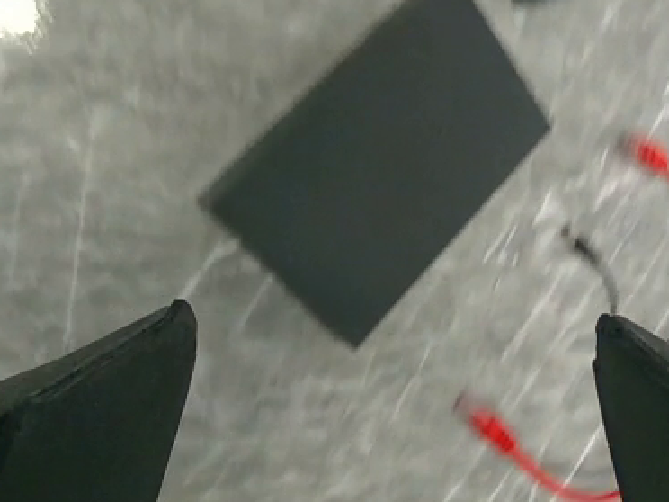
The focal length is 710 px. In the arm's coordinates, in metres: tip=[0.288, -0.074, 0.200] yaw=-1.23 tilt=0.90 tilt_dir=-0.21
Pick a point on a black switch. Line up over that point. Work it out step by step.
Black switch: at (347, 198)
Going straight down, the gripper lands at: (171, 229)
Error right in the image ≈ 0.071 m
Error up in the image ≈ 0.013 m
Image right, in the arm's axes = (cos(yaw), sin(yaw)) = (cos(-1.23), sin(-1.23)) = (0.334, -0.942)
Image up, in the arm's axes = (-sin(yaw), cos(yaw)) = (0.942, 0.334)
Move = error right × image right + error up × image up = 0.071 × (0.334, -0.942) + 0.013 × (0.942, 0.334) = (0.036, -0.063) m
New position = tip + move = (0.288, -0.074) + (0.036, -0.063) = (0.324, -0.137) m
Length of the move = √(0.036² + (-0.063)²) = 0.073 m
Lined up to begin with (within 0.02 m)? 0.073 ≥ 0.02, so no
